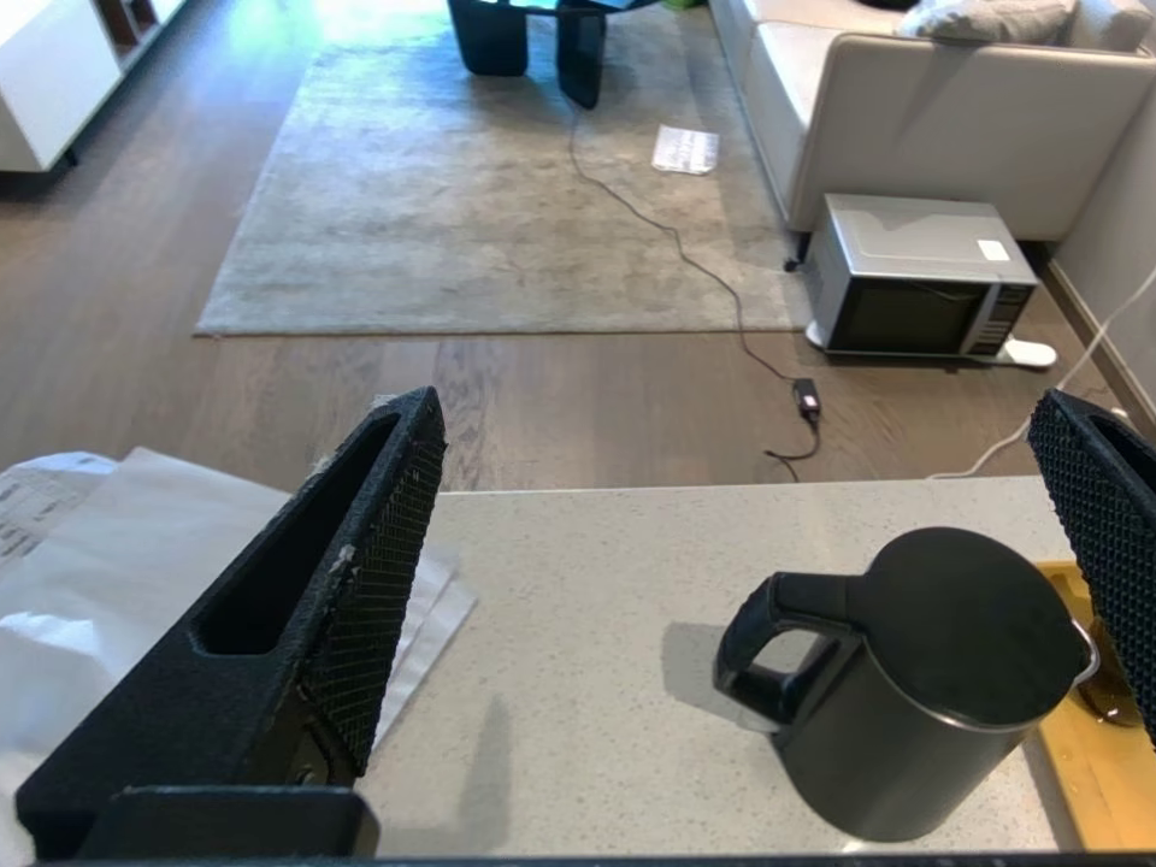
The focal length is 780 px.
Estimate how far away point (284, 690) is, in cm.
7.2
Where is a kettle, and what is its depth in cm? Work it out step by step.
Pixel: (924, 679)
Opposite edges: (808, 573), (999, 764)
Size in pixels = √((999 - 808)² + (764 - 573)²) = 270 px
True size ≈ 14.3 cm
Distance = focal length · true size / size in pixels = 780 · 14.3 / 270 = 41.3 cm
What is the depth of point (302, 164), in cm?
234.0
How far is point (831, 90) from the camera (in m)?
1.760
